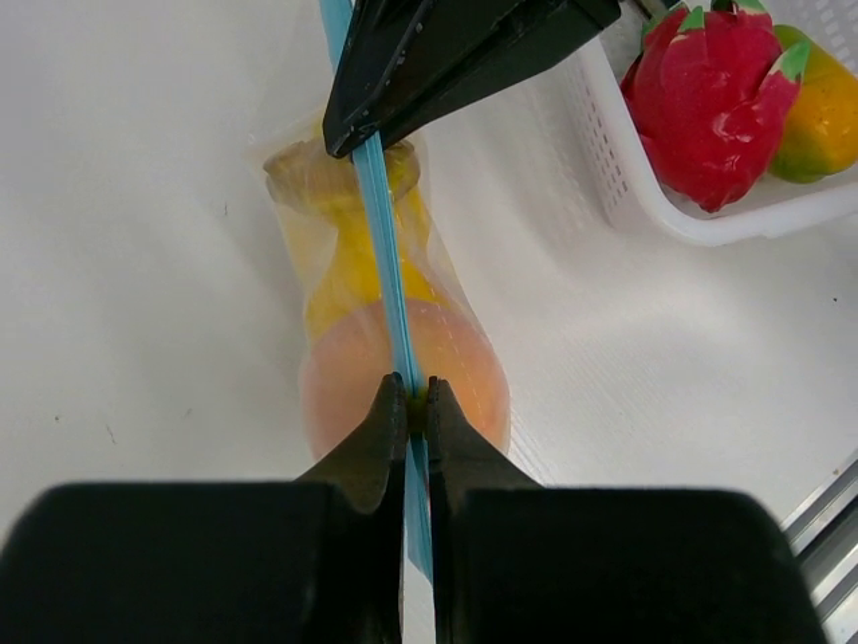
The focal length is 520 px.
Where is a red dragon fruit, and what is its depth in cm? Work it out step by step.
Location: (711, 87)
Opposite edges: (636, 63), (783, 129)
Size in the image = √((783 - 636)² + (129 - 63)²) = 161 px
True size ≈ 9.6 cm
Depth = focal length × true size / size in the image = 520 × 9.6 / 161 = 31.0 cm
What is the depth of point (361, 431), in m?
0.10
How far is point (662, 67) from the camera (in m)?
0.31
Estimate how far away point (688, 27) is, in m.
0.30
